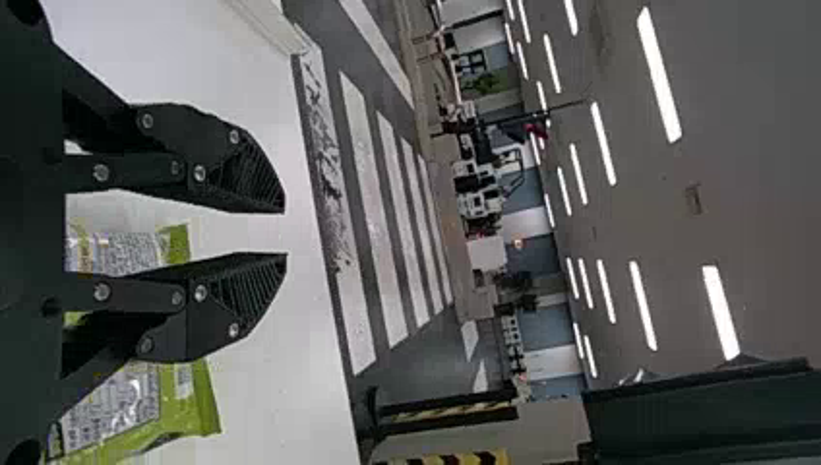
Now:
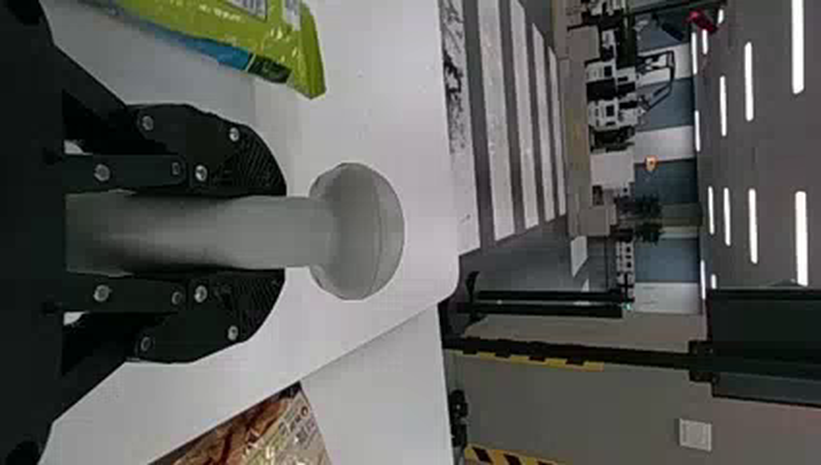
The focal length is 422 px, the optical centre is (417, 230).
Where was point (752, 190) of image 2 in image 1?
[599, 260]
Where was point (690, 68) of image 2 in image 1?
[534, 160]
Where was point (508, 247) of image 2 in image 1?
[403, 349]
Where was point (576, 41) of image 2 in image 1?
[439, 146]
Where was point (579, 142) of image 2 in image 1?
[455, 232]
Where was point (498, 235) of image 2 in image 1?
[392, 343]
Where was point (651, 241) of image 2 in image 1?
[530, 311]
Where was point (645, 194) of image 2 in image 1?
[518, 270]
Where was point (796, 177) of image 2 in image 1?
[630, 249]
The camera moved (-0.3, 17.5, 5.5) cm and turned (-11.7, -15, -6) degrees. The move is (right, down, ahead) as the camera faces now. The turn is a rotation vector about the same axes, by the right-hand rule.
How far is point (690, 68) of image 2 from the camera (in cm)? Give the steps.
Match in image 1: (534, 160)
Lens distortion: small
With the camera's turn undone = (534, 160) rotated by (11.7, 15, 6) degrees = (691, 73)
Parallax in y = 73 - 68 = 5 px, too small to triangulate
Depth by eye ≈ 1320.0 cm
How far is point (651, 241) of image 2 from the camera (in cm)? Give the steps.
Match in image 1: (530, 311)
Lens distortion: small
With the camera's turn undone = (530, 311) rotated by (11.7, 15, 6) degrees = (651, 246)
Parallax in y = 246 - 241 = 5 px, too small to triangulate
Depth by eye ≈ 1401.4 cm
